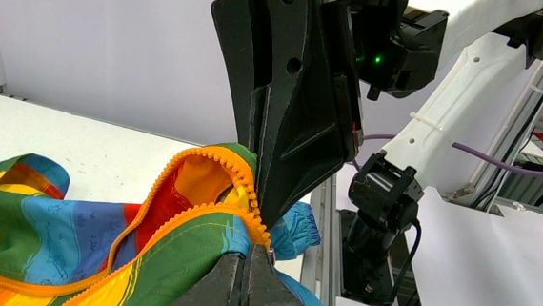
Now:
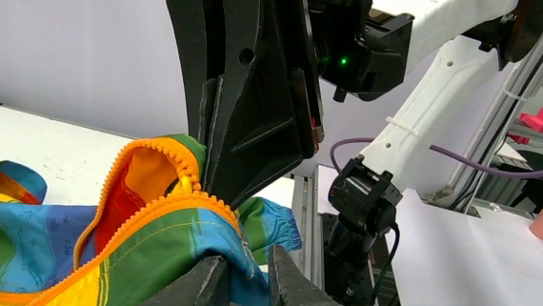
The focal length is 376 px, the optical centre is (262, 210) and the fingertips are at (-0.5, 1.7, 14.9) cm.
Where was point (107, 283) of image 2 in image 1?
[135, 279]
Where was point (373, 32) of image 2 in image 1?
[408, 30]
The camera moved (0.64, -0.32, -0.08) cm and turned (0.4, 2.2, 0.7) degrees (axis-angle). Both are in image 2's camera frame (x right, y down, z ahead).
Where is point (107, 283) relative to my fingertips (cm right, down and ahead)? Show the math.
Same point in image 1: (135, 279)
Lens distortion: too large to triangulate
Depth by eye ~ 13.0 cm
Right of the camera = (x - centre x) * depth / focal length = (107 - 262) * 13.0 / 376 = -5.4 cm
Down from the camera = (y - centre y) * depth / focal length = (283 - 210) * 13.0 / 376 = 2.5 cm
From the fingertips = (right, down, depth) - fingertips = (-5.4, 2.5, 13.0) - (-0.5, 1.7, 14.9) = (-4.9, 0.8, -1.9) cm
Between the fingers? maybe
